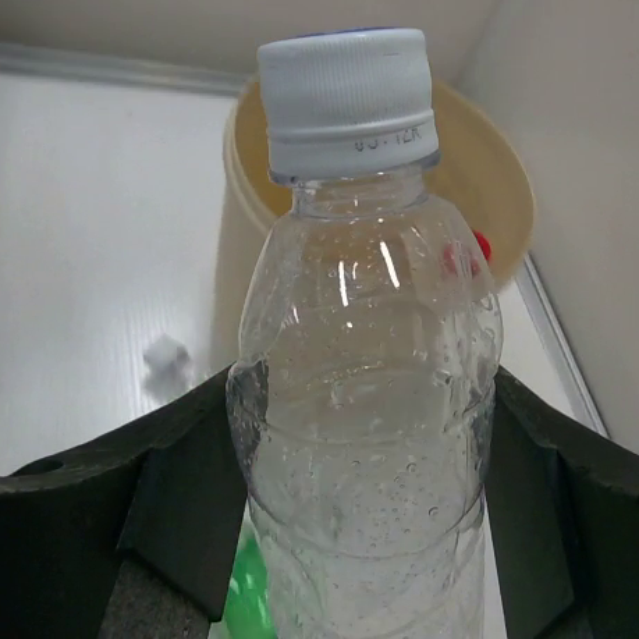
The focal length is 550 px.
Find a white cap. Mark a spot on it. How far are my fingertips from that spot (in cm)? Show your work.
Where the fingertips would meet: pixel (368, 371), depth ≈ 14.9 cm
White cap: pixel (347, 106), depth ≈ 9.3 cm
Ahead = object depth - fingertip depth = 9.3 - 14.9 = -5.6 cm
Right of the fingertips ≈ -0.1 cm
Down from the fingertips ≈ -5.2 cm
Total distance = sqrt(ahead^2 + right^2 + down^2) = sqrt((-5.6)^2 + (-0.1)^2 + (-5.2)^2) = 7.6 cm
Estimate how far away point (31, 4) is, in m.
0.636
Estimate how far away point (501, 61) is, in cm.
83.9
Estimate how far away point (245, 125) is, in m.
0.376
